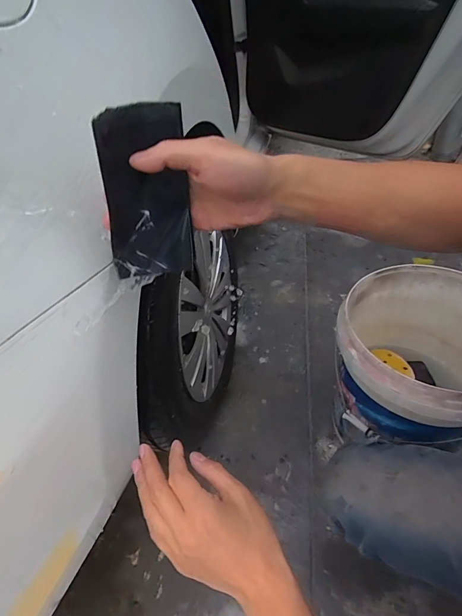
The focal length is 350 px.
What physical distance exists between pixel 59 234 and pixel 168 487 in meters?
0.24

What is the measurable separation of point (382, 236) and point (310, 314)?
2.605 ft

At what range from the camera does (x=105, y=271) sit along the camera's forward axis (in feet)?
1.05

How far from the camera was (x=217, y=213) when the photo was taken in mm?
324

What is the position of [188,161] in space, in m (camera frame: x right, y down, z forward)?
(-0.033, -0.113, 0.271)

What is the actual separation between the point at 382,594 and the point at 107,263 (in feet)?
2.42

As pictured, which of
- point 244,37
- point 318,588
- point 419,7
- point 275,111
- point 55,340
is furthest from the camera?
point 275,111

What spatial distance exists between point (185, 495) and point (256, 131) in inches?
61.86

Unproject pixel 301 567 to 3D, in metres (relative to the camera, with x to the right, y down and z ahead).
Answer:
(0.131, 0.484, 0.660)

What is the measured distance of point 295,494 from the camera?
29.89 inches

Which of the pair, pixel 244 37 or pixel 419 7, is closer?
pixel 419 7

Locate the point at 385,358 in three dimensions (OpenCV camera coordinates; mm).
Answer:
(359, 118, 824)

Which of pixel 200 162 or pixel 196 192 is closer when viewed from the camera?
pixel 200 162

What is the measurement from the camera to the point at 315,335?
1.07 m

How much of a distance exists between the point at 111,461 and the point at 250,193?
1.093 ft

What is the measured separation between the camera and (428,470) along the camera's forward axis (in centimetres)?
45.4

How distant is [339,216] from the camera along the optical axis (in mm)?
324

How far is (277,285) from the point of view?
1274mm

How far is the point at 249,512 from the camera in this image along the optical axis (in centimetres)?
31.0

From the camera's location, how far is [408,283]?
28.28 inches

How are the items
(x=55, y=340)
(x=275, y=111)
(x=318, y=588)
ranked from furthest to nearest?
(x=275, y=111) → (x=318, y=588) → (x=55, y=340)

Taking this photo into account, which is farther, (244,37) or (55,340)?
(244,37)

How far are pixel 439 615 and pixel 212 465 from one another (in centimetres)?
57.9
